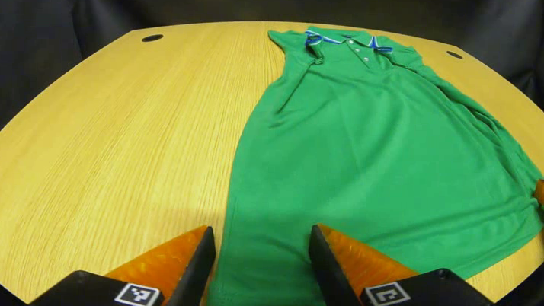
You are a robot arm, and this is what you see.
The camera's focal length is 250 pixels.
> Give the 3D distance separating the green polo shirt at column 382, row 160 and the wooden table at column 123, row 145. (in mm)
~254 millimetres
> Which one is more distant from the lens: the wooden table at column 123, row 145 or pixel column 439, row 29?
pixel column 439, row 29
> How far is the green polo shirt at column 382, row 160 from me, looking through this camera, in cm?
~20.7 centimetres
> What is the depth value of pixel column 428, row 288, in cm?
~6.7 centimetres
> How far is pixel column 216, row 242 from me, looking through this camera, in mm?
~156 millimetres
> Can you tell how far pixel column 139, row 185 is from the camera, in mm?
~185 millimetres
